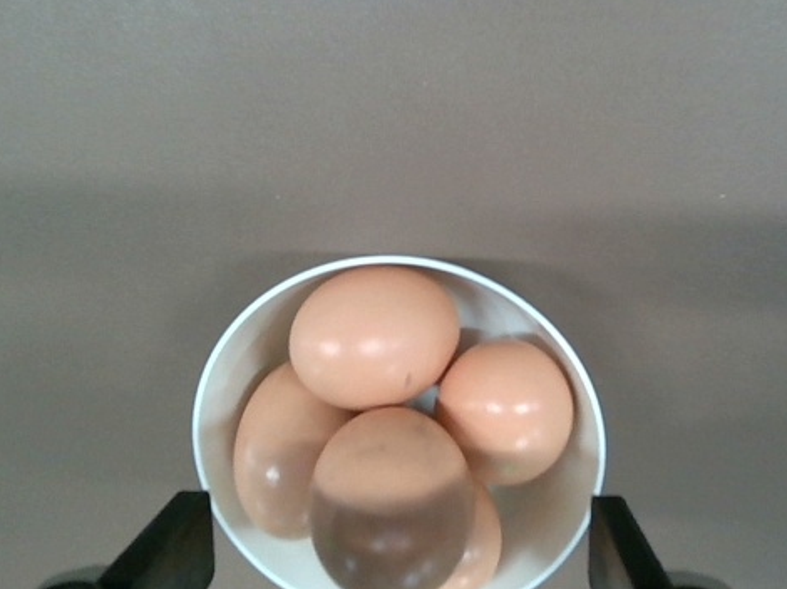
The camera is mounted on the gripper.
> Checking: how far is the bowl near (x=548, y=509) from my camera right now, in inches? Tell me briefly.
That's 8.0 inches.
> How far are the gripper fingertips from the smooth brown egg near (x=390, y=481), in inches? Tell me briefly.
0.3 inches in a straight line.
> quick check: the bowl near (x=548, y=509) left or right of the tool tip
Tell me briefly.
Going by the photo, right.
